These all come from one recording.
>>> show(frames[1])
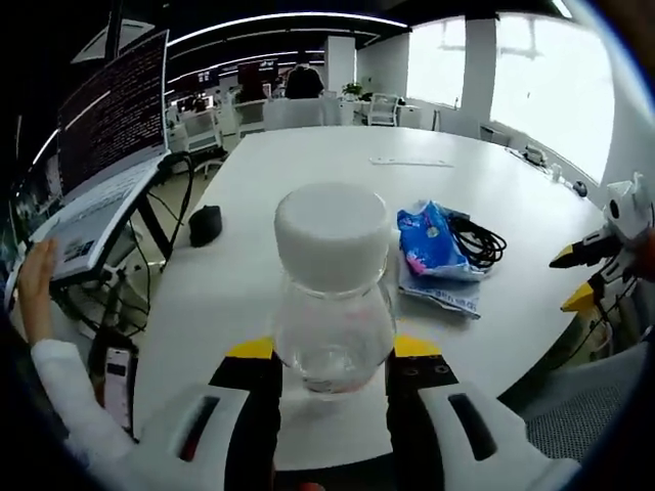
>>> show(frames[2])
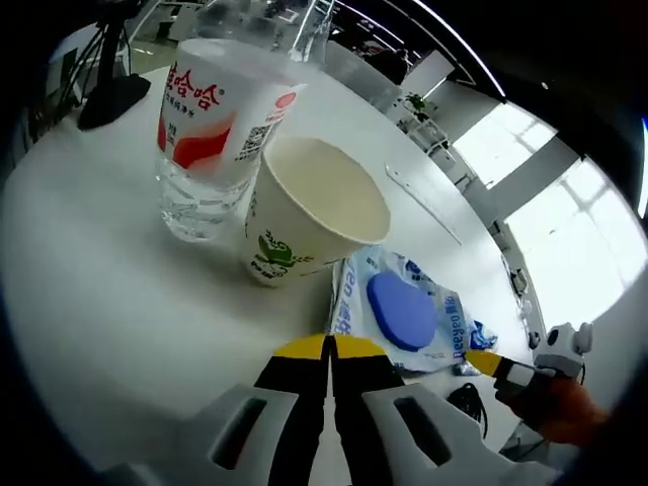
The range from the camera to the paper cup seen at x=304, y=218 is 0.08 m.
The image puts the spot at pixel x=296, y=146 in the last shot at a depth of 0.10 m.
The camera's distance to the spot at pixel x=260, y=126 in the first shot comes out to 2.15 m.
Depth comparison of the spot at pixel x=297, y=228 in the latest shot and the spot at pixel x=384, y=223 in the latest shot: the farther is the spot at pixel x=384, y=223 in the latest shot.
